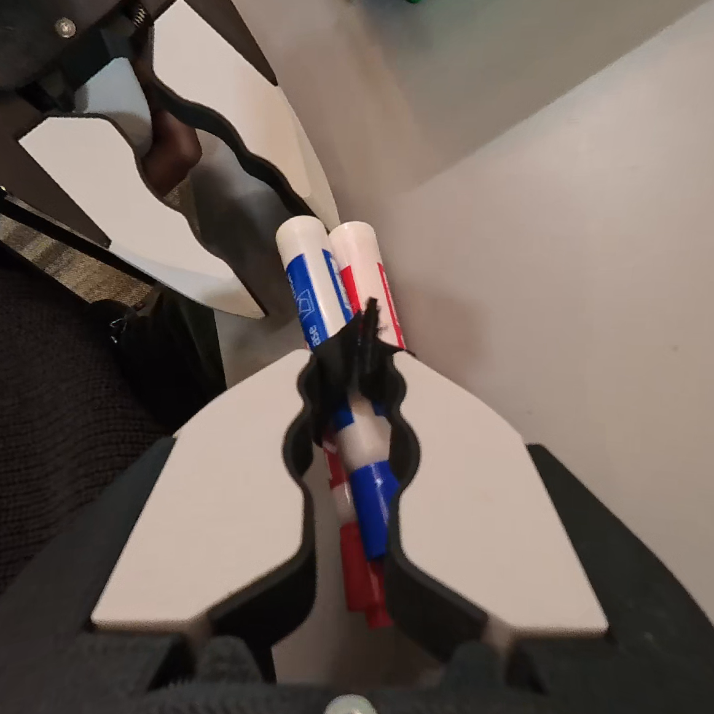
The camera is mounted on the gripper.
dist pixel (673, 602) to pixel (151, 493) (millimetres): 80
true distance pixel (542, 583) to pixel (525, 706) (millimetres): 20
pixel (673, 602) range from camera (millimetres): 66
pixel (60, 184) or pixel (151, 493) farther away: pixel (60, 184)
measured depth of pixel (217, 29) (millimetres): 176
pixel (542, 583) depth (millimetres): 68
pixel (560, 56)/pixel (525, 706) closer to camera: pixel (525, 706)
